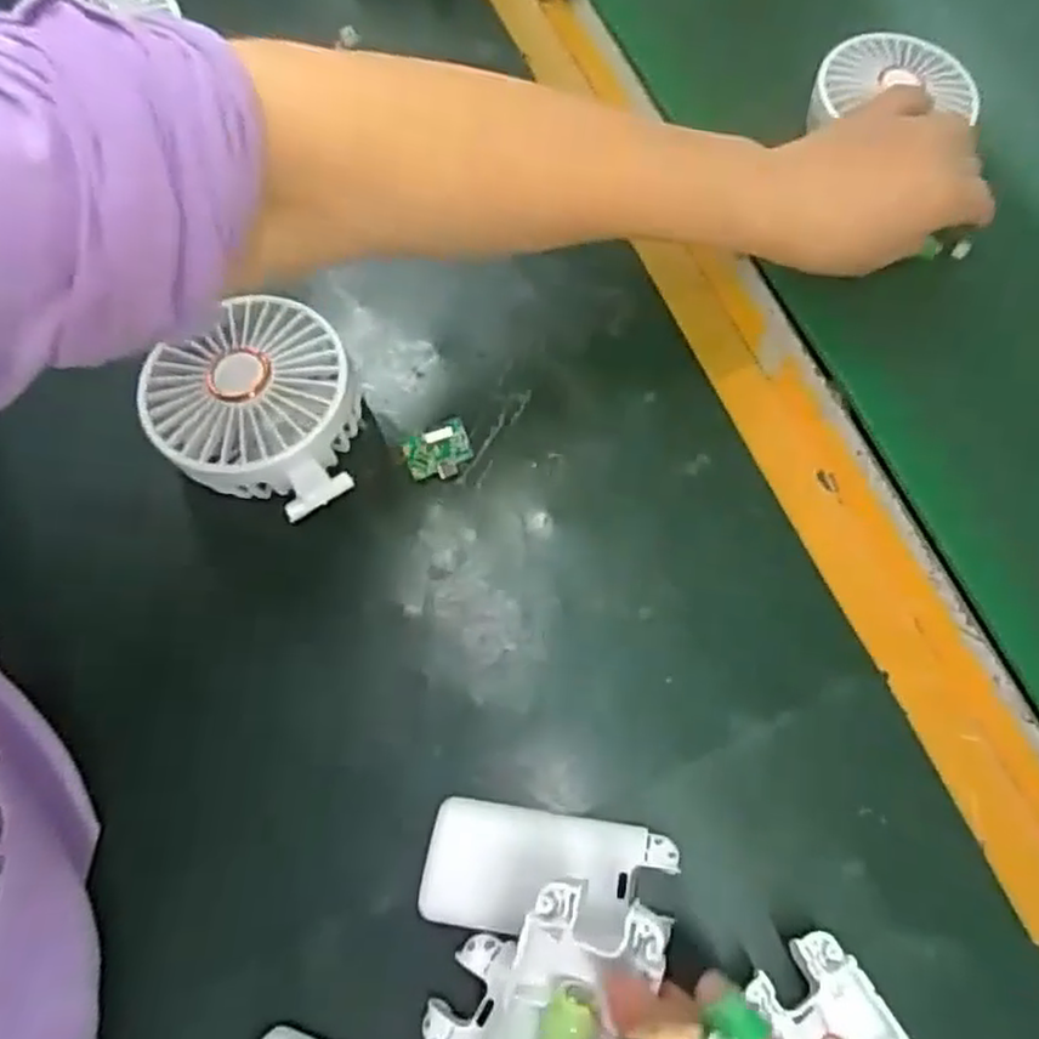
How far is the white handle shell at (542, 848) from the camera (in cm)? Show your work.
Endpoints: (431, 832), (678, 873)
Actual size ~ 9.4 cm
Size in pixels = sqrt((678 - 431)**2 + (873 - 832)**2) = 250 px
Focal length ~ 830 px
Distance from the camera = focal length * actual size / size in pixels = 830 * 9.4 / 250 = 31.2 cm
